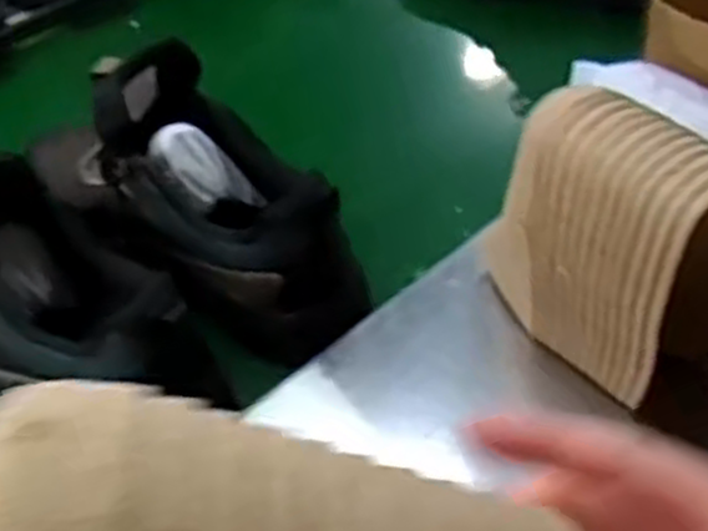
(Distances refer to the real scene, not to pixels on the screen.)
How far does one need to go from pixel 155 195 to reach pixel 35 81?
424 millimetres

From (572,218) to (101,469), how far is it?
0.41 meters

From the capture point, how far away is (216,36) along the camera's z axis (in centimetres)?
100.5

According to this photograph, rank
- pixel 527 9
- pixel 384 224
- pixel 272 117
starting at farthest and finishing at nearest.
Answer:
pixel 527 9 → pixel 272 117 → pixel 384 224

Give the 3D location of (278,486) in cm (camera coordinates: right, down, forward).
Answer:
(-1.3, 3.7, 16.5)

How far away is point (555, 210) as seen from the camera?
0.54 m

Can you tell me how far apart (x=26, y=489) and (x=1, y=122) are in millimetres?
916

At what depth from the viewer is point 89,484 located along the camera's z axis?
153 mm

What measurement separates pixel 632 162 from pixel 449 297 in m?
0.21

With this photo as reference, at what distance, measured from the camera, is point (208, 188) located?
69.6 cm

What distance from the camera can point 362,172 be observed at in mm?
813

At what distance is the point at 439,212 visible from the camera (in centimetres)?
79.3

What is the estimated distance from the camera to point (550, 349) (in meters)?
0.64

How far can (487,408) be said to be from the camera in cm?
63.3

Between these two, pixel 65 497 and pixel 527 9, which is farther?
pixel 527 9

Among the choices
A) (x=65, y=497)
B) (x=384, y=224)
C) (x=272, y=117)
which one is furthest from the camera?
(x=272, y=117)

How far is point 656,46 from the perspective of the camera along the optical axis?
2.571ft

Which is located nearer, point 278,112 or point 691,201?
point 691,201

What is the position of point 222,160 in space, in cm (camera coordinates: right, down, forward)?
(-9.3, -7.4, 70.4)

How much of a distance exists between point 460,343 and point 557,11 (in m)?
0.49

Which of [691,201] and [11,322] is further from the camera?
[11,322]

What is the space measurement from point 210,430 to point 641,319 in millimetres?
397

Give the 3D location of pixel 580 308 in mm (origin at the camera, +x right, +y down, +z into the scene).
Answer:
(130, 25, 565)
